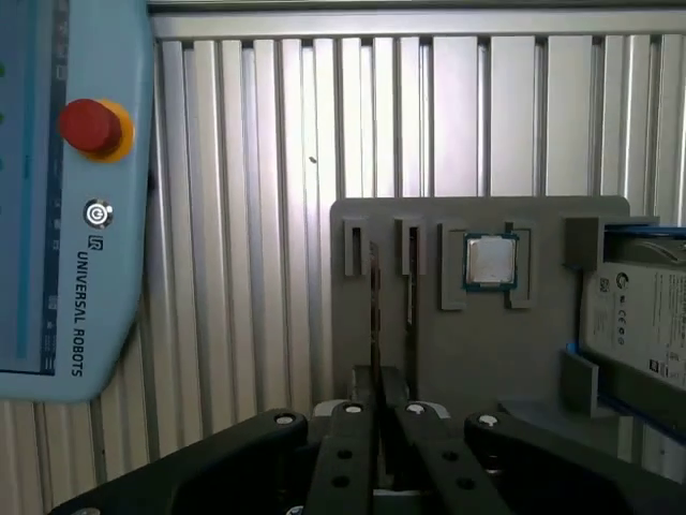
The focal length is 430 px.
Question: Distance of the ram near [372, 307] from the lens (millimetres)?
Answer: 287

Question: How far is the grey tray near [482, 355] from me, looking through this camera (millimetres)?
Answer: 296

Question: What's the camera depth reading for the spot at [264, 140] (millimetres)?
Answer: 287

